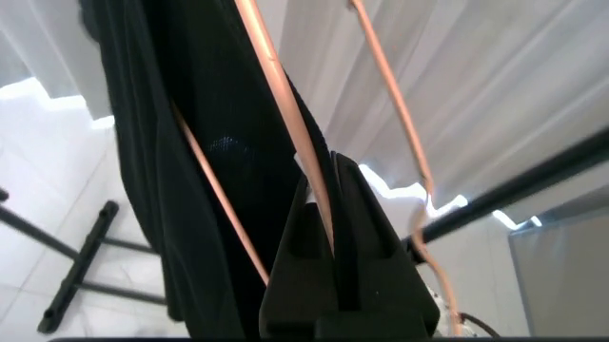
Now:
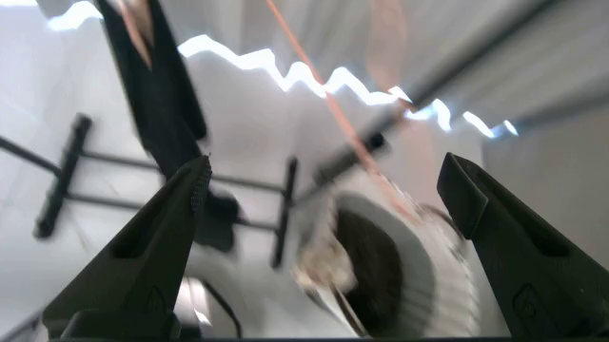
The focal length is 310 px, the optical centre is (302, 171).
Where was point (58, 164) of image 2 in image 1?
[79, 252]
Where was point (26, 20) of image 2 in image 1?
[78, 116]
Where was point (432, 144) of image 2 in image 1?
[456, 237]
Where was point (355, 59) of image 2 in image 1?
[375, 154]
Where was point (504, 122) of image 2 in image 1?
[532, 218]
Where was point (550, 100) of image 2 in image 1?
[575, 195]
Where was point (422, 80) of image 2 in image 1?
[442, 174]
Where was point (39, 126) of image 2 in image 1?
[69, 212]
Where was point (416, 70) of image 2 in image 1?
[435, 165]
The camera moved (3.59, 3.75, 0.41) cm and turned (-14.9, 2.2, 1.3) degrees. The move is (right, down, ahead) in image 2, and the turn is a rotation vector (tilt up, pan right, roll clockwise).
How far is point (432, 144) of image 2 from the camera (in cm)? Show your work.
Same point in image 1: (456, 237)
Lens distortion: small
Corrected for the turn = (456, 237) rotated by (14.9, -2.2, -1.3) degrees = (439, 152)
Parallax in y = 152 - 144 = 8 px, too small to triangulate
Depth ≈ 131.8 cm
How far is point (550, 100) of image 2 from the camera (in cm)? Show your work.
Same point in image 1: (575, 195)
Lens distortion: small
Corrected for the turn = (575, 195) rotated by (14.9, -2.2, -1.3) degrees = (558, 108)
Parallax in x = 558 - 550 = 8 px, too small to triangulate
Depth ≈ 110.3 cm
